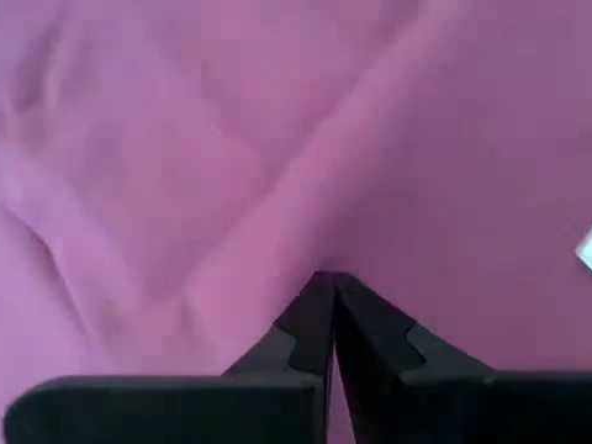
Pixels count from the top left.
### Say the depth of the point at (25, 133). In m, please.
0.175 metres.

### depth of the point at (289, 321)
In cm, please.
7.4 centimetres.

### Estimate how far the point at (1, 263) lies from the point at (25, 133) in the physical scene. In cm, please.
6.1 centimetres.

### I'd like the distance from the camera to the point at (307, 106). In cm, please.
12.2 centimetres.

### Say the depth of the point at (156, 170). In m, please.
0.147 metres.

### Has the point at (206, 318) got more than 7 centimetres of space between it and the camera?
Yes.

